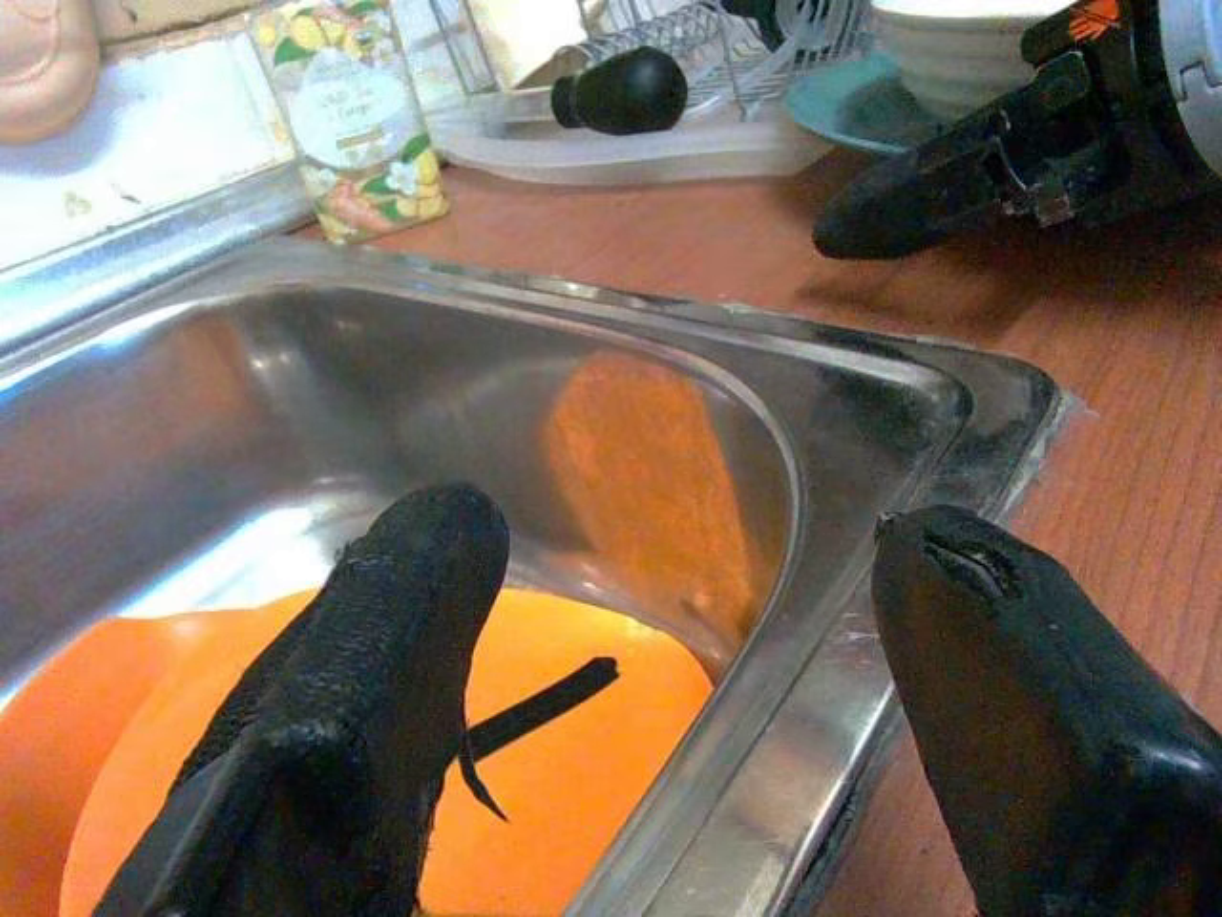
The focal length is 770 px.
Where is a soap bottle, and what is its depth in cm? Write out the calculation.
Position in the image: (329, 52)
Opposite edges: (291, 130), (411, 92)
Apparent size = √((411 - 291)² + (130 - 92)²) = 126 px
True size ≈ 6.7 cm
Distance = focal length · true size / apparent size = 770 · 6.7 / 126 = 40.9 cm
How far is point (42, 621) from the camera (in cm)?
37.6
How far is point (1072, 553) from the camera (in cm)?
17.3
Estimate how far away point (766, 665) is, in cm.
15.7
